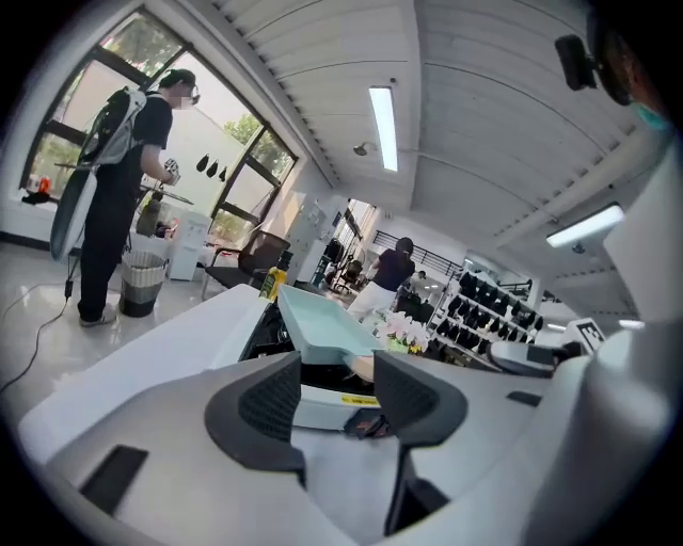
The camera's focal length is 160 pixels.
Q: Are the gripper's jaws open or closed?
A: The gripper's jaws are open.
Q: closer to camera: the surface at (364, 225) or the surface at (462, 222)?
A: Pretty sure it's the surface at (462, 222).
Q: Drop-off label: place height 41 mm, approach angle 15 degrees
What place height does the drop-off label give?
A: The label gives a place height of 41 mm.
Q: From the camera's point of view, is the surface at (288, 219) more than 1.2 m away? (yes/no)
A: Yes.
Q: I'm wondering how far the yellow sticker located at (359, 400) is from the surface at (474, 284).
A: 2.99 m or so.
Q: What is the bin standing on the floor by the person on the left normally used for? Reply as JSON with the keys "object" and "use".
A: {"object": "bin", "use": "holding rubbish"}
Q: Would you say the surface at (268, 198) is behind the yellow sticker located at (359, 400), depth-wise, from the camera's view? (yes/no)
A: Yes.
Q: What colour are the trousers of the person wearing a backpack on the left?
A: The trousers are black.
